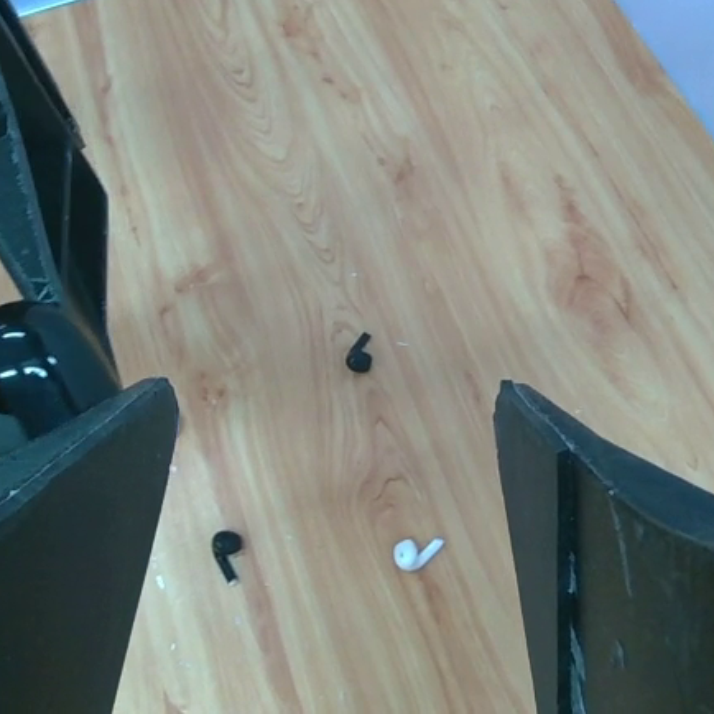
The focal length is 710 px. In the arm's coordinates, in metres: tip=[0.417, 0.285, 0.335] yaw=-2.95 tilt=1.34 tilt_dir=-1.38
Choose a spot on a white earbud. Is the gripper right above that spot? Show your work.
White earbud: at (408, 561)
Going straight down, the gripper lands at: (348, 573)
Offset right in the picture ≈ 0.037 m
Offset up in the picture ≈ 0.005 m
Picture right, in the arm's axes = (cos(yaw), sin(yaw)) = (cos(-2.95), sin(-2.95)) = (-0.982, -0.190)
Picture up, in the arm's axes = (-sin(yaw), cos(yaw)) = (0.190, -0.982)
Move = offset right × picture right + offset up × picture up = 0.037 × (-0.982, -0.190) + 0.005 × (0.190, -0.982) = (-0.035, -0.012) m
New position = tip + move = (0.417, 0.285) + (-0.035, -0.012) = (0.382, 0.273) m
Length of the move = √((-0.035)² + (-0.012)²) = 0.037 m
Lined up (within 0.02 m)? 0.037 ≥ 0.02, so no
